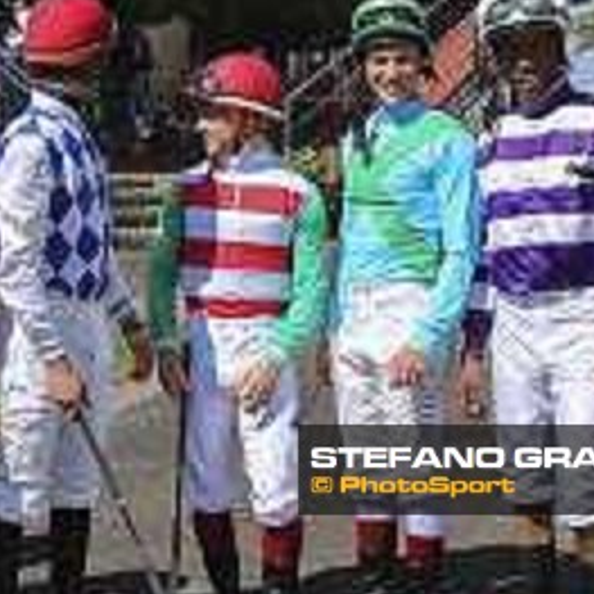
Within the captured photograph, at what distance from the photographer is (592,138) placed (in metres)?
4.92

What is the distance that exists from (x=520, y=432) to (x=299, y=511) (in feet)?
2.10

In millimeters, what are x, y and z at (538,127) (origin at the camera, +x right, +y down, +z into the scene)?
(537, -377, 4963)

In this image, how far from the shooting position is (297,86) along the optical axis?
5.32m

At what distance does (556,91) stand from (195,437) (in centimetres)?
123

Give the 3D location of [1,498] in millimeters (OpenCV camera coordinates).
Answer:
(-698, 475, 5179)

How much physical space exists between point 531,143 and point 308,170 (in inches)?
24.2

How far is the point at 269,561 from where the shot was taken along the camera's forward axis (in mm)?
5289

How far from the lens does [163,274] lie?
5.32 meters

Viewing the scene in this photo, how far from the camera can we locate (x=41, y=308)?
197 inches

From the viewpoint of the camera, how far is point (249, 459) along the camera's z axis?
210 inches

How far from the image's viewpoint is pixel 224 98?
5152 mm

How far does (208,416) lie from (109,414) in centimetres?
24

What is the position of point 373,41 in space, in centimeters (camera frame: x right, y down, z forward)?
(17, -58, 507)

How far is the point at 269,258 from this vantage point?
17.2ft

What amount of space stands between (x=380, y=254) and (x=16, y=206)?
0.88 m

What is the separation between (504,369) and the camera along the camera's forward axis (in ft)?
16.6

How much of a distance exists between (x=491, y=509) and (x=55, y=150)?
131 centimetres
